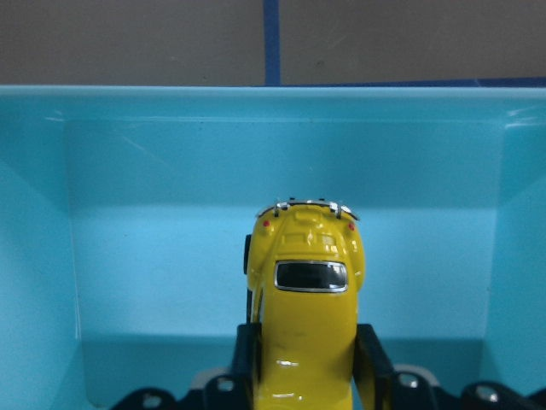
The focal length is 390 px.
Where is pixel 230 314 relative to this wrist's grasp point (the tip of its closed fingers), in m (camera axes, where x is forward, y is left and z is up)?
(0.129, 0.046, -0.022)

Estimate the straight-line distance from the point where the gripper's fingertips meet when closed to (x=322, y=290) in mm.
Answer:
33

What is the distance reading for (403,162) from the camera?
0.268 metres

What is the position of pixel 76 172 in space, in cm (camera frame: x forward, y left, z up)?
(27.3, 14.0, 2.1)

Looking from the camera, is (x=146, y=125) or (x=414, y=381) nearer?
(x=414, y=381)

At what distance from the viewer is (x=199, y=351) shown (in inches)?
11.58

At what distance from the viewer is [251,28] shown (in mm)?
258

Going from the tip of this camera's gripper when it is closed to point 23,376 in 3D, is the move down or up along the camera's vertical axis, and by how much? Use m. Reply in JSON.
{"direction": "down", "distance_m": 0.046}

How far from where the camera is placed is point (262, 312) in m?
0.147

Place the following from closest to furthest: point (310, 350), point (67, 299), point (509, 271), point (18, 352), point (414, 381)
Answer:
point (414, 381)
point (310, 350)
point (18, 352)
point (509, 271)
point (67, 299)

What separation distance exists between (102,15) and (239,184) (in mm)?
142

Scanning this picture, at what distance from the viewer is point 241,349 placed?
13.5cm

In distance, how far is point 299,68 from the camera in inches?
10.30

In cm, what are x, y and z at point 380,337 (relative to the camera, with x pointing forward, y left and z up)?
(29.0, -7.5, -10.0)

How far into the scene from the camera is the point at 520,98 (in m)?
0.169

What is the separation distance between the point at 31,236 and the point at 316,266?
0.632 ft

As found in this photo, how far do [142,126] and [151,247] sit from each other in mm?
84

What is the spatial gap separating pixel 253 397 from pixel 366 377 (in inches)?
1.52

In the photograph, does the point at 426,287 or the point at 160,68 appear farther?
the point at 426,287

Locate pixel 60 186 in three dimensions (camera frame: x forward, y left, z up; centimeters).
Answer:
(26.9, 14.9, 1.1)

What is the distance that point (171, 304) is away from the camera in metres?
0.289

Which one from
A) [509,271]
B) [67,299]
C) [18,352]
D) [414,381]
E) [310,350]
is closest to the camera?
[414,381]

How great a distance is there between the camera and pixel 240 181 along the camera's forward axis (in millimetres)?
272

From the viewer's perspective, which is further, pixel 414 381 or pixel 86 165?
pixel 86 165

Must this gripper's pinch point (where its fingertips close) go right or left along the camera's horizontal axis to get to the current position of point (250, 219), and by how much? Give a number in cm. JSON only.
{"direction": "left", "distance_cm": 3.0}

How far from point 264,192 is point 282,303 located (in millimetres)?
138

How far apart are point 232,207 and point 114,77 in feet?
0.384
